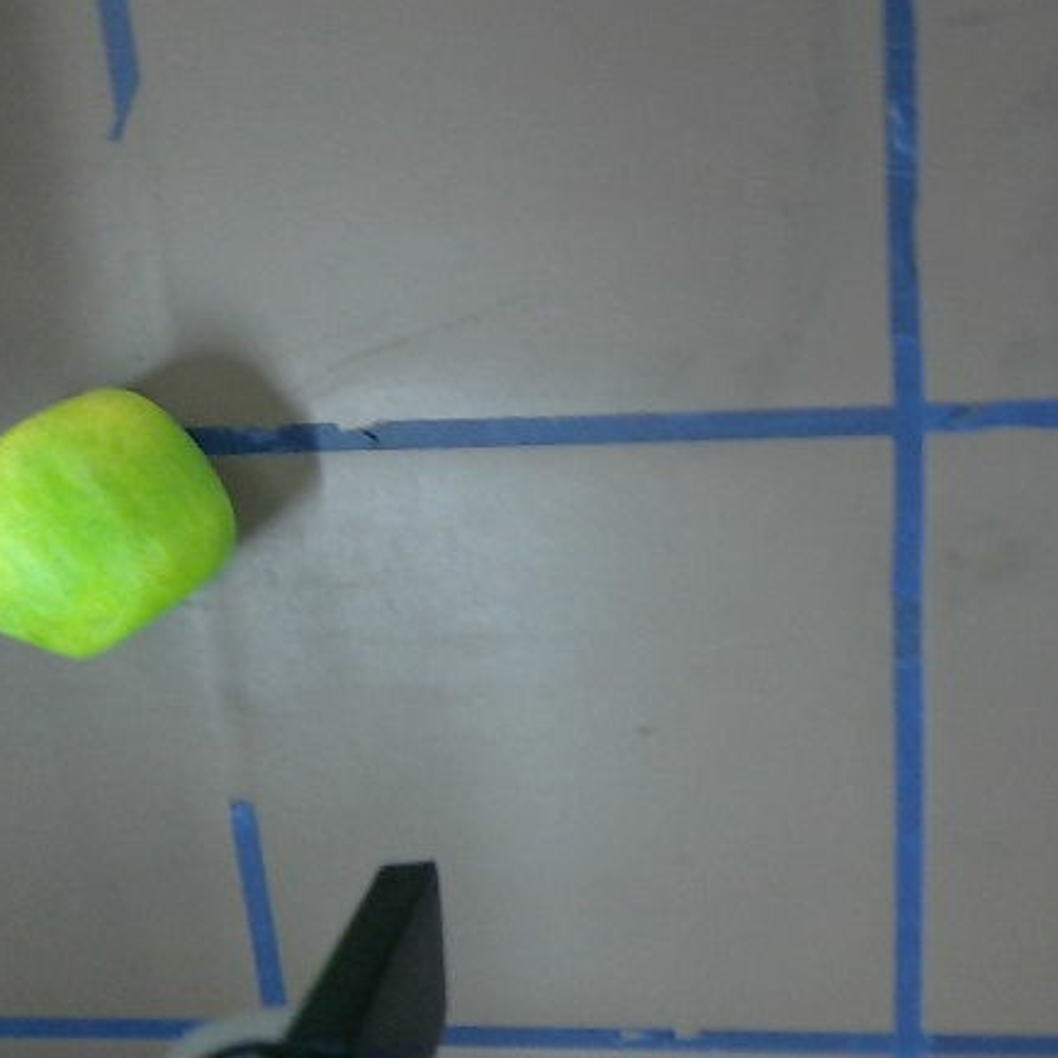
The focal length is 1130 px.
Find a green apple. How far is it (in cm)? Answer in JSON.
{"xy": [88, 521], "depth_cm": 32.5}
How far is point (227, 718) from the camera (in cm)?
41.1
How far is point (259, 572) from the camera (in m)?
0.396
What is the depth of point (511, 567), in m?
0.388
